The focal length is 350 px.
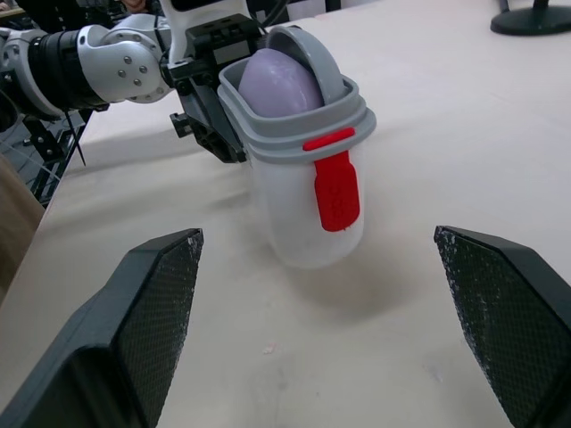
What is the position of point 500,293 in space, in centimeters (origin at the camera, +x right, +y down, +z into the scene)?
(4.4, 1.6, 7.2)

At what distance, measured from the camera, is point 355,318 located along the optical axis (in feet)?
0.524

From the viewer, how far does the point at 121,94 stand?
0.278 meters

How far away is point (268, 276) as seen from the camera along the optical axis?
0.608ft

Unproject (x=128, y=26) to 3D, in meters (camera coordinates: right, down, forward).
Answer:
(-0.118, -0.141, 0.256)

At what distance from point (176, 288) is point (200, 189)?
0.640 ft

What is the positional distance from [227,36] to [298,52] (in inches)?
3.00

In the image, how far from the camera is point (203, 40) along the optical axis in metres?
0.184

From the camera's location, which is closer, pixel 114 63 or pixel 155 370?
pixel 155 370

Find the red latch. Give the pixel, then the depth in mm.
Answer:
(337, 192), 128 mm

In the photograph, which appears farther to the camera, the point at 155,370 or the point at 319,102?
the point at 319,102

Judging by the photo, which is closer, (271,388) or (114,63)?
(271,388)

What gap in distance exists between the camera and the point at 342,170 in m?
0.125

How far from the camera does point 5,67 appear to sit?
263mm

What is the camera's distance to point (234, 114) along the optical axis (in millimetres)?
139

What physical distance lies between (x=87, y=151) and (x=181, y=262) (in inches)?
13.47

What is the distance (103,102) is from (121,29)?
6.3cm

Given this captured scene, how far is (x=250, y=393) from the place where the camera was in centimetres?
14.1
